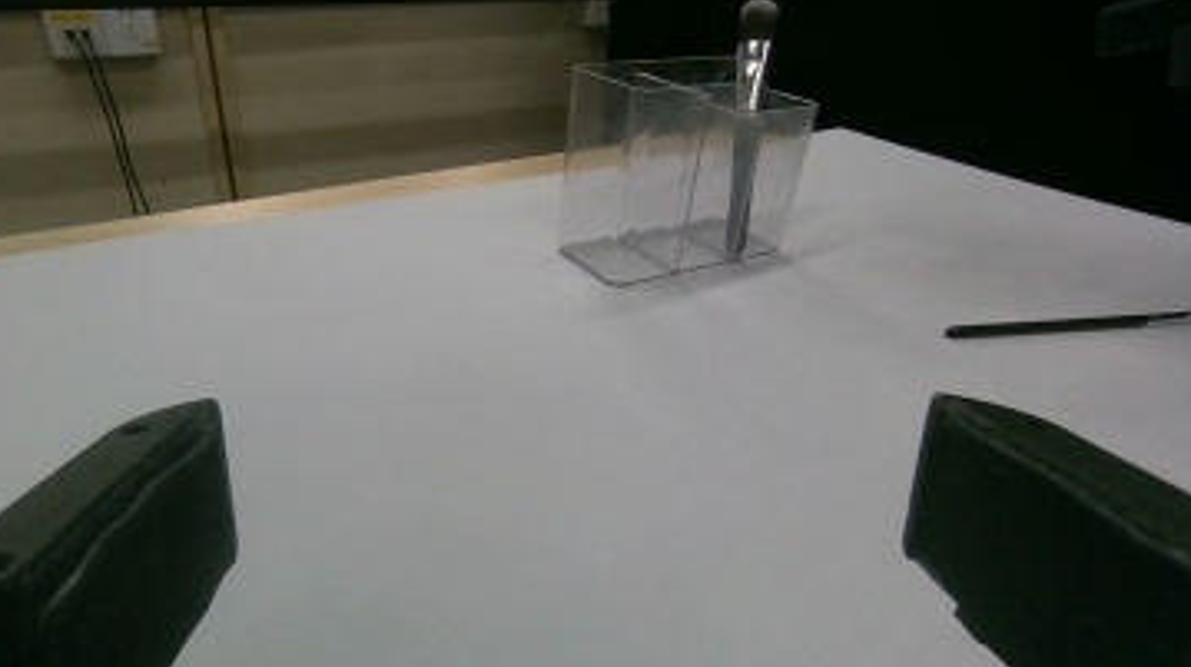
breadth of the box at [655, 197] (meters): 0.130
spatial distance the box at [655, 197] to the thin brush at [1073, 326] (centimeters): 22.2
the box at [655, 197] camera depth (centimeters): 35.8
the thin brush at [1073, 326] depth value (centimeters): 36.0
